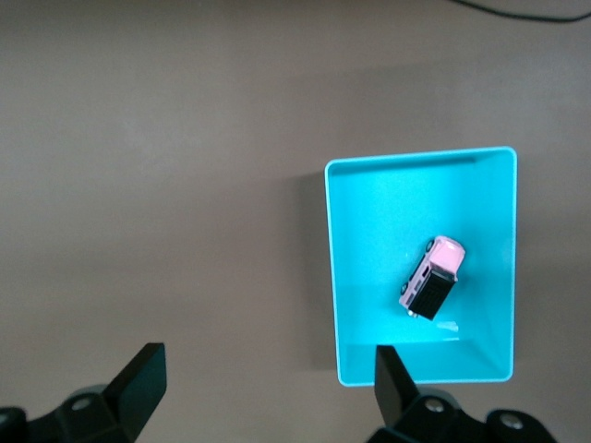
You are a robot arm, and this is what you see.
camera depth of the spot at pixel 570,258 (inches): 21.9
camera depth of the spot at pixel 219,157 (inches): 22.7
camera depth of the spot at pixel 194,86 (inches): 22.2
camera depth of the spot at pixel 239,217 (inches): 23.2
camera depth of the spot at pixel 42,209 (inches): 24.1
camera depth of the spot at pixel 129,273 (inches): 24.3
